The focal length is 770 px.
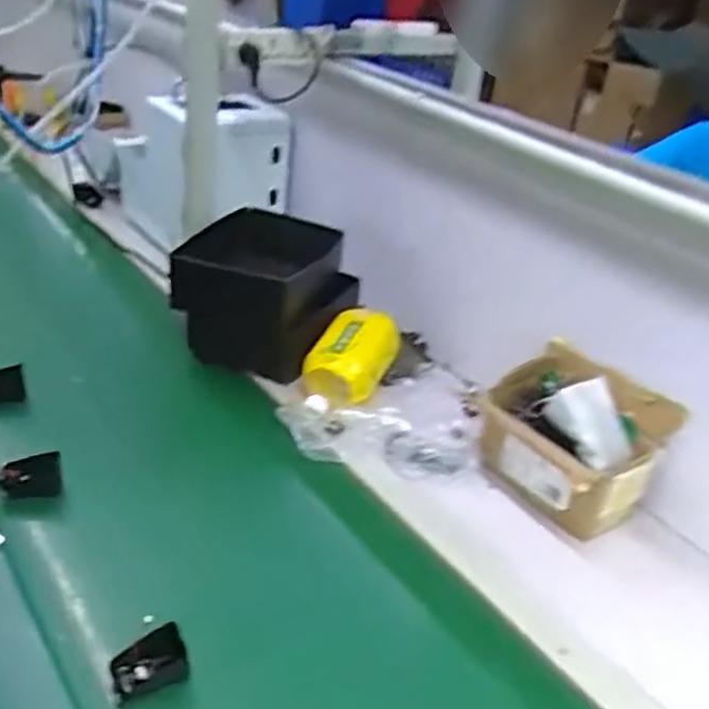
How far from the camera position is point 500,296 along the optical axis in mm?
1324

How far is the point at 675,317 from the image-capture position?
1194 mm

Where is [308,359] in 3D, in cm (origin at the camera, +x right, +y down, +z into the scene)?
(-6.5, 0.7, 109.8)

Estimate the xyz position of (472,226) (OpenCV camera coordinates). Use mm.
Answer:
(201, -219, 1324)

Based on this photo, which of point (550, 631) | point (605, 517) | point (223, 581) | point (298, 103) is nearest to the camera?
point (550, 631)

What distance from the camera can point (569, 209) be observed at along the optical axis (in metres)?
1.221

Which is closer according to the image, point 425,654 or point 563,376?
point 425,654

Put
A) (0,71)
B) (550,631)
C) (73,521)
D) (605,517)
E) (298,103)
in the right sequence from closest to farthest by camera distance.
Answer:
(550,631) → (605,517) → (73,521) → (298,103) → (0,71)

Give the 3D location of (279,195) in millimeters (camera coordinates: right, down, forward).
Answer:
(-150, -316, 1540)

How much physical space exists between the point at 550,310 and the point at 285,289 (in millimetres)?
471

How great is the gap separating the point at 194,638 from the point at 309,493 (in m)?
0.236

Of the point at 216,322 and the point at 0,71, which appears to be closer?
the point at 216,322

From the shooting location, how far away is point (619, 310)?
125.6 cm

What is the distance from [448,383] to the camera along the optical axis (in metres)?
1.175

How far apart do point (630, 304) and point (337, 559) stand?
0.625 meters

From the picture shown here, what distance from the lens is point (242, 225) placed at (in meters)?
1.216

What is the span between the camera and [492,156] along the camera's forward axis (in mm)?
1265

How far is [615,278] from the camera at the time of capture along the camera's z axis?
1236mm

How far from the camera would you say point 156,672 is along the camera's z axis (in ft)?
2.283

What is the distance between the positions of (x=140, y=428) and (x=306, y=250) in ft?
1.239

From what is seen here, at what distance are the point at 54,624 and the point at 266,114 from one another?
931 mm

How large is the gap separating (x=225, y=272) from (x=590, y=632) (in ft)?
2.136

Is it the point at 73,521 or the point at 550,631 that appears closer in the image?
the point at 550,631
